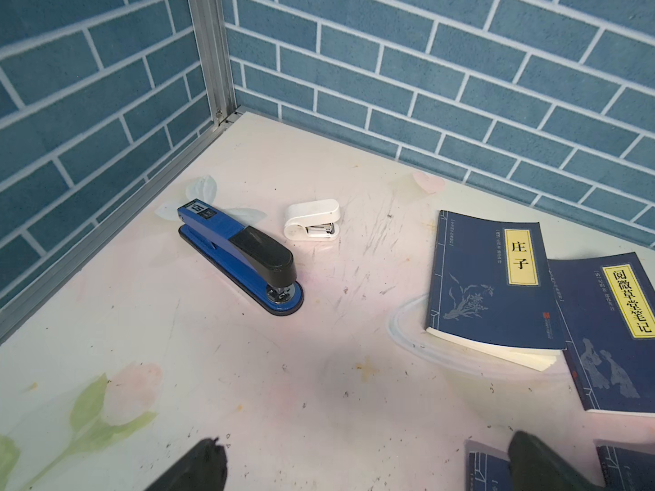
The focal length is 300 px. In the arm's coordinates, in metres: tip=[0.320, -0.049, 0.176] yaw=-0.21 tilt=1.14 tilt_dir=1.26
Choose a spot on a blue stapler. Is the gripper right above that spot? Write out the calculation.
Blue stapler: pixel (238, 255)
Going straight down, the gripper lands at: (317, 488)
Error right in the picture ≈ -0.091 m
Error up in the picture ≈ 0.165 m
Picture right, in the arm's axes = (cos(yaw), sin(yaw)) = (cos(-0.21), sin(-0.21)) = (0.978, -0.208)
Picture up, in the arm's axes = (-sin(yaw), cos(yaw)) = (0.208, 0.978)
Move = error right × picture right + error up × picture up = -0.091 × (0.978, -0.208) + 0.165 × (0.208, 0.978) = (-0.055, 0.180) m
New position = tip + move = (0.320, -0.049) + (-0.055, 0.180) = (0.265, 0.131) m
Distance to move = √((-0.055)² + 0.180²) = 0.188 m
Lined up (within 0.02 m)? 0.188 ≥ 0.02, so no
